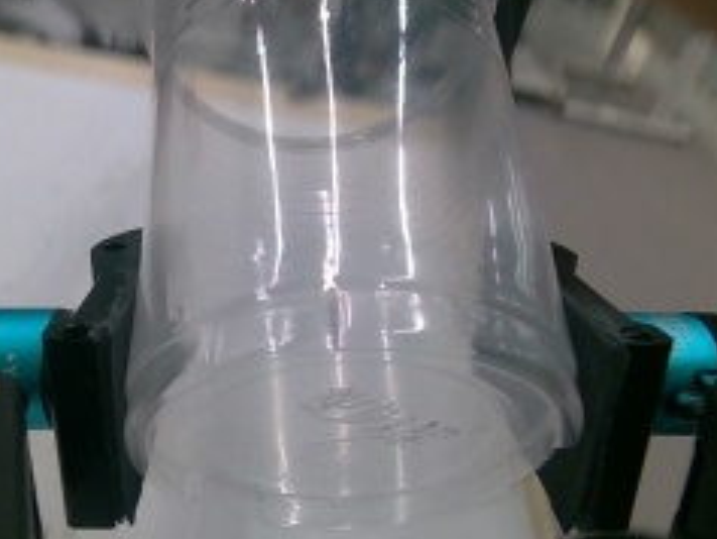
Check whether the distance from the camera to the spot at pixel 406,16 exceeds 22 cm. no
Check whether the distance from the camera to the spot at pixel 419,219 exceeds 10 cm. no
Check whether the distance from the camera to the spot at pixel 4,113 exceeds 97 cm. no
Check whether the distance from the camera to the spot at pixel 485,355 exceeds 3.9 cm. yes
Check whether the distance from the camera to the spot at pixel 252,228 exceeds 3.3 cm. yes
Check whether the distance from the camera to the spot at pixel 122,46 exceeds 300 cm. no
